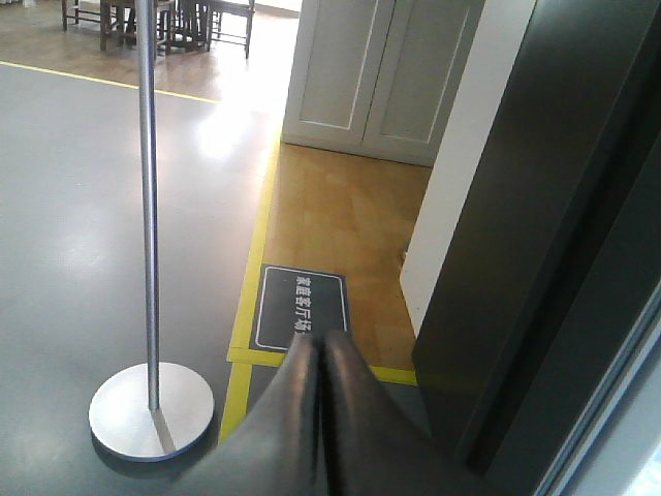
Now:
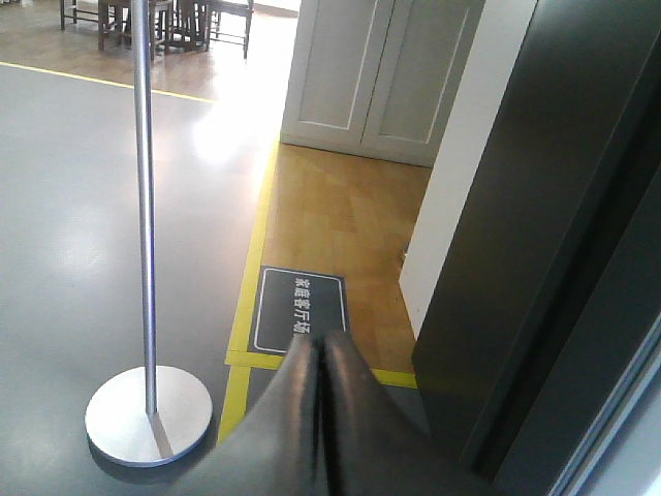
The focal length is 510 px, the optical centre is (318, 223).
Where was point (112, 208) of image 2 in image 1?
[114, 207]
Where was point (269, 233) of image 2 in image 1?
[270, 231]
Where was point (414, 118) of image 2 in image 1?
[415, 118]
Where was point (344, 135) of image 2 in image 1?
[345, 135]
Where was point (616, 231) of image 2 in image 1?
[605, 224]
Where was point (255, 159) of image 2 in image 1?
[256, 159]
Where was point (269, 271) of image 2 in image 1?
[270, 269]
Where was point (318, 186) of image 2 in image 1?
[319, 185]
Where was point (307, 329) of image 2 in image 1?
[308, 326]
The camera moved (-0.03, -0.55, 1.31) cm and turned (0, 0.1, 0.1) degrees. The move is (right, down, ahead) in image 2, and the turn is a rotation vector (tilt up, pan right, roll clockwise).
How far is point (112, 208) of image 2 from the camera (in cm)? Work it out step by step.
Same point in image 1: (114, 207)
Lens distortion: small
With the camera's turn undone = (114, 207) rotated by (0, -0.1, -0.1) degrees = (113, 207)
Disparity in x = 113 − 112 = 1 px, too small to triangulate
Depth by eye ≈ 212.3 cm
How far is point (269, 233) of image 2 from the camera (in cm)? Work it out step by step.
Same point in image 1: (270, 231)
Lens distortion: small
With the camera's turn undone = (270, 231) rotated by (0, -0.1, -0.1) degrees = (269, 231)
Disparity in y = 231 − 233 = -2 px, too small to triangulate
Depth by eye ≈ 215.0 cm
